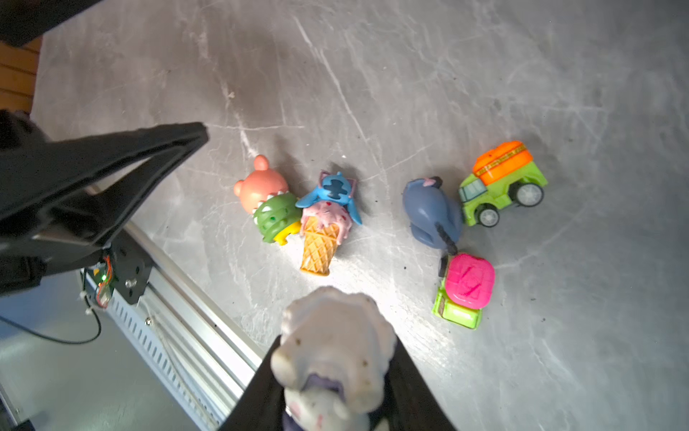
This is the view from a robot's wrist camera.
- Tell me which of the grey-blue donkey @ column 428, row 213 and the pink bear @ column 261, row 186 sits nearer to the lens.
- the grey-blue donkey
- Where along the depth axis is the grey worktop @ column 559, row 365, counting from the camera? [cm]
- 15.8 cm
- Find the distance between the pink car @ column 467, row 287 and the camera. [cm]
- 14.5 cm
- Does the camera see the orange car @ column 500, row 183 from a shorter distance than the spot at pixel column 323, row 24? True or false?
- true
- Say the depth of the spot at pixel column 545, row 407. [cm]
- 16.2 cm
